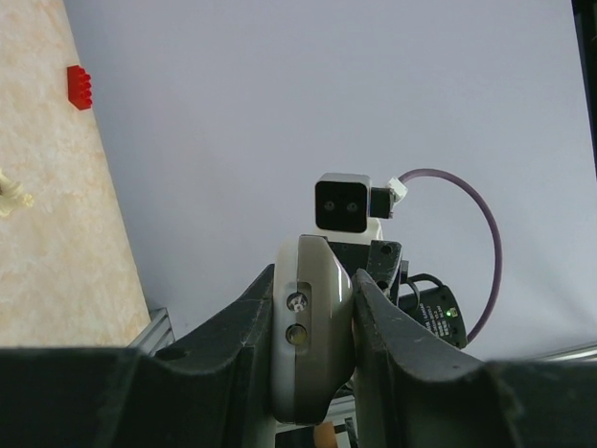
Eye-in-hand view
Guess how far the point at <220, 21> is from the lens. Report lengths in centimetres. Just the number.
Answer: 77.8
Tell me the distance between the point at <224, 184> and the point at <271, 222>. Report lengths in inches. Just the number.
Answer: 4.6
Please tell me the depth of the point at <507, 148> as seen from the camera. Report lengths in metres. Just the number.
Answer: 0.813
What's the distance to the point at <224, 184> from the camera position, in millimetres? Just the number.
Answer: 822
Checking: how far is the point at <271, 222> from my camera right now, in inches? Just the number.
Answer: 32.8
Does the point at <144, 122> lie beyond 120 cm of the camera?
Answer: no
